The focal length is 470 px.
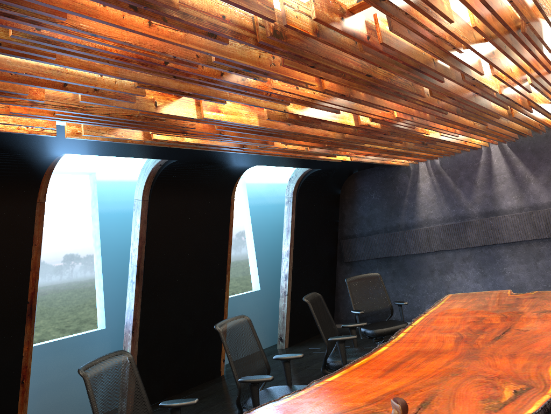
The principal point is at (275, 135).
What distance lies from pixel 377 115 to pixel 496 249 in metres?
4.74

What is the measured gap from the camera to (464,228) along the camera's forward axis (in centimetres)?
836

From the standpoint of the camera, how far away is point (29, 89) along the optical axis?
3.00m

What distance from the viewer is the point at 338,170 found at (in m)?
9.14

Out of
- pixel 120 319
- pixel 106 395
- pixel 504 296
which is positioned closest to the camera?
pixel 106 395

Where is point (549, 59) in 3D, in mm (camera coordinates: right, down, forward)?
(2246, -630, 3867)

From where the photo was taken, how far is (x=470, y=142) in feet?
24.1

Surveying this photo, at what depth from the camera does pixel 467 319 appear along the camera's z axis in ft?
15.3

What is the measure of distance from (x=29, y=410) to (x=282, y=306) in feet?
14.2

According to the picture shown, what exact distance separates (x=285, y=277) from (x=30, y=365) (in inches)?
181

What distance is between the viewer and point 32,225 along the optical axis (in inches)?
201

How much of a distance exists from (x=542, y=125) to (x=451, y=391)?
587cm

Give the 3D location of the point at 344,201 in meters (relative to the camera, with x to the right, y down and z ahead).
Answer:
(1.46, 1.39, 9.95)

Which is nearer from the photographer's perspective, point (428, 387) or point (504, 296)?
point (428, 387)

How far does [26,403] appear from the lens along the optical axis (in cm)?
509

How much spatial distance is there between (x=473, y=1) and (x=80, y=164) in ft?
19.6

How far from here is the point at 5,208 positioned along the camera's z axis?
4901mm

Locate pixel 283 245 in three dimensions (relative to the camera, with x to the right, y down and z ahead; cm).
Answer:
(15, 204, 881)

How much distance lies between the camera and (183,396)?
649 centimetres

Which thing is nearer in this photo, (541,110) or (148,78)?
(148,78)

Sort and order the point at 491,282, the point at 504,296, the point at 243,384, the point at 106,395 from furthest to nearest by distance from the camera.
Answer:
the point at 491,282
the point at 504,296
the point at 243,384
the point at 106,395

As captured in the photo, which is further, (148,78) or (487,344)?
(487,344)

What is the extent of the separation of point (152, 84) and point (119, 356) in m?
2.00
